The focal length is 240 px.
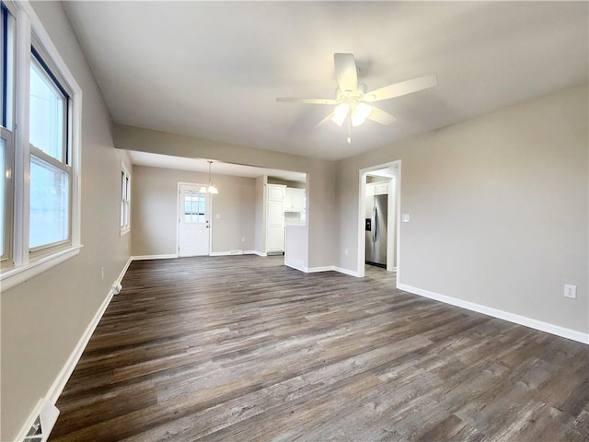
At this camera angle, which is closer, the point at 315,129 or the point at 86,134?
the point at 86,134

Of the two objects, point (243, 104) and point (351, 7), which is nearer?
point (351, 7)

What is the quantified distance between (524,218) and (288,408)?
9.69ft

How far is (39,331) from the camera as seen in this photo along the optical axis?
1236 millimetres

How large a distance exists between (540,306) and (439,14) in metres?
2.84

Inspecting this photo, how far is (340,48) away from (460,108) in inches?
70.1

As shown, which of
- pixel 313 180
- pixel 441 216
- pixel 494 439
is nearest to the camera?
pixel 494 439

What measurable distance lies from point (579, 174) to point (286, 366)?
3113 millimetres

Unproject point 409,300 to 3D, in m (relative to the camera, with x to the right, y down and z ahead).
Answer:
(1.56, 1.08, 3.29)

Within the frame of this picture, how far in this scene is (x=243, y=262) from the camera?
599cm

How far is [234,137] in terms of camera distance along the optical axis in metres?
3.79

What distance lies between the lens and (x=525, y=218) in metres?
2.57

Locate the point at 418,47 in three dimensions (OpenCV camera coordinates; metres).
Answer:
(0.92, -1.29, 1.81)

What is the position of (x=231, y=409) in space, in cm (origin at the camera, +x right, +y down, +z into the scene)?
(-36, 106, 137)

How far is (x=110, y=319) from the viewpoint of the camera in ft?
8.35

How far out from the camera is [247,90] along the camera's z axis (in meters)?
2.44

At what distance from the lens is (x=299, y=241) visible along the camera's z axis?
5316mm

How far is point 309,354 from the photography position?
76.2 inches

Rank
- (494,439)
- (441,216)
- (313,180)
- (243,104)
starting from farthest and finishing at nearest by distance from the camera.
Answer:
1. (313,180)
2. (441,216)
3. (243,104)
4. (494,439)

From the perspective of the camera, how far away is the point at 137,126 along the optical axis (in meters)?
3.44

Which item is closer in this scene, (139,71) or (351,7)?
(351,7)

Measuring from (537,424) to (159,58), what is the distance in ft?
11.4

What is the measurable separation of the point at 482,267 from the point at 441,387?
1923 millimetres
